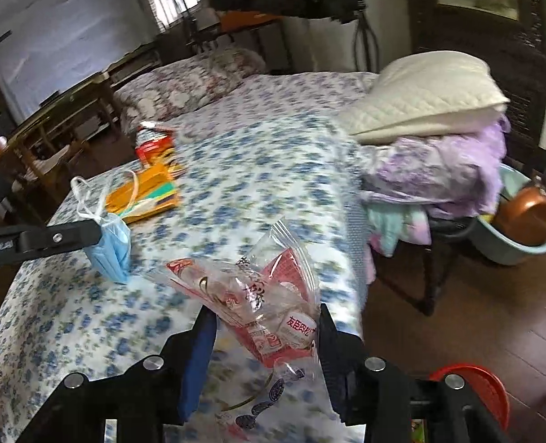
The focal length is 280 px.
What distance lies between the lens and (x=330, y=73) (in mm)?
1104

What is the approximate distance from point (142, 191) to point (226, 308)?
25.0 cm

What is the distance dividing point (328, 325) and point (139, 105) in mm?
1340

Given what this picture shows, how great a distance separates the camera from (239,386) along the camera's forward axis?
14.1 cm

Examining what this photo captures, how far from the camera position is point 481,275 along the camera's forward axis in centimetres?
63.0

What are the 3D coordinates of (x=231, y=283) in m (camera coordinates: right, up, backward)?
(-0.017, -0.025, -0.107)

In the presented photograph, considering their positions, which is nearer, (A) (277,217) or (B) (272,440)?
(B) (272,440)

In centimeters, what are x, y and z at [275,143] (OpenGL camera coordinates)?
(0.4, 10.0, -34.5)

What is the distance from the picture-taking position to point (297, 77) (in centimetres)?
120.1

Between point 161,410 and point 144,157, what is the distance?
1.099 feet

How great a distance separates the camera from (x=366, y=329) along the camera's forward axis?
2.061ft

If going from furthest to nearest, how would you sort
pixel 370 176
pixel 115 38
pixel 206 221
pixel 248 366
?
1. pixel 115 38
2. pixel 370 176
3. pixel 206 221
4. pixel 248 366

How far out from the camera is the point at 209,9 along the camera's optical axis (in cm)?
170.2

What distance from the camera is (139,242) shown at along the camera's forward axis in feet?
0.883

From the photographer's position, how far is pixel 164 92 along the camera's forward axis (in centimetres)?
116.8

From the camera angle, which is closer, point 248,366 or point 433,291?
point 248,366

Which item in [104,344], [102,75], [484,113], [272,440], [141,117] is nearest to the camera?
[272,440]

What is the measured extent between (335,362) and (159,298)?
170 mm

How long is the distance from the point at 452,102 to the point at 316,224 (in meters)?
0.353

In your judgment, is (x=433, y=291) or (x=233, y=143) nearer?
(x=233, y=143)

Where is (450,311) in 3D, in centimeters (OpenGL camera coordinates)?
(47.0, -22.7, -59.1)

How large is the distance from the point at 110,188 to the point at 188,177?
16.5cm

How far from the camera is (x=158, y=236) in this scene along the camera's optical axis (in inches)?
10.55
